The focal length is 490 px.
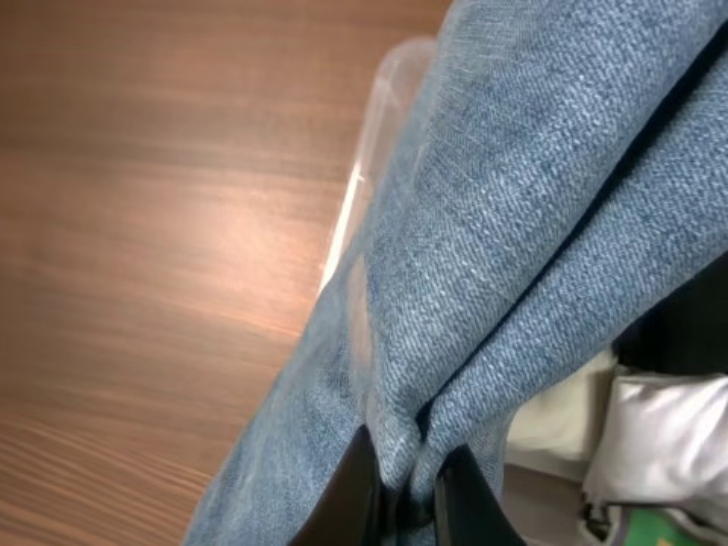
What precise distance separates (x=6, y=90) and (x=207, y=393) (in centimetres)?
34.8

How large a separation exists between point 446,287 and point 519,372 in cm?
1.7

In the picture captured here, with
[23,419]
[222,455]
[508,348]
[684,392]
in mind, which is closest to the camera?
[508,348]

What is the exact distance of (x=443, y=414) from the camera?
0.074m

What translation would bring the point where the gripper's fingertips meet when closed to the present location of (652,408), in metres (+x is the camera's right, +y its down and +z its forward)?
(0.157, 0.044, 0.171)

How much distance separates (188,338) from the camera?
43.1 cm

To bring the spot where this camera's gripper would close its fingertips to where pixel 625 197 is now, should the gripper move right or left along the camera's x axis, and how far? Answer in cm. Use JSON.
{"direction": "right", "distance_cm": 2.7}

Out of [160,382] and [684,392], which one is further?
[160,382]

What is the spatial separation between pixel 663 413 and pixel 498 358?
25.7 centimetres

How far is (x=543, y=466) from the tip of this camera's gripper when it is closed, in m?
0.276

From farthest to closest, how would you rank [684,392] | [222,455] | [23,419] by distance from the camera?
[23,419], [222,455], [684,392]

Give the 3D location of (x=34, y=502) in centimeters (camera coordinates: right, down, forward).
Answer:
(-27.6, 19.4, 44.1)

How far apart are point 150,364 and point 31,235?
0.548 feet

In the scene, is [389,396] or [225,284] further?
[225,284]

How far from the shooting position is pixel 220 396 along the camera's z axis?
1.376 feet

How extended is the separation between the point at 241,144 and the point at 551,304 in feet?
1.359

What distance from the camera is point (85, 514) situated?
0.431 metres

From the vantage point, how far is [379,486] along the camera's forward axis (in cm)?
7.5

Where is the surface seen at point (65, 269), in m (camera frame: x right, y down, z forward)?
(-0.261, -0.003, 0.461)

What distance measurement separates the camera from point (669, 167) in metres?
0.060

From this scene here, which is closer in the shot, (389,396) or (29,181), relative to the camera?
(389,396)

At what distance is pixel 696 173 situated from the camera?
59 mm

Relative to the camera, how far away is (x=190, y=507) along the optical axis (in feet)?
1.356

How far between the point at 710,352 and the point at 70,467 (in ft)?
1.615

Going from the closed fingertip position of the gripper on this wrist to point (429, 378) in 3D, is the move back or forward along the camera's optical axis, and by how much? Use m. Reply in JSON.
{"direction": "back", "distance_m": 0.022}

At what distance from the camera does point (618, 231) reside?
0.209 ft

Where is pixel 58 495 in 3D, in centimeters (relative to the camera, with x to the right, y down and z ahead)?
(-25.5, 18.7, 43.7)
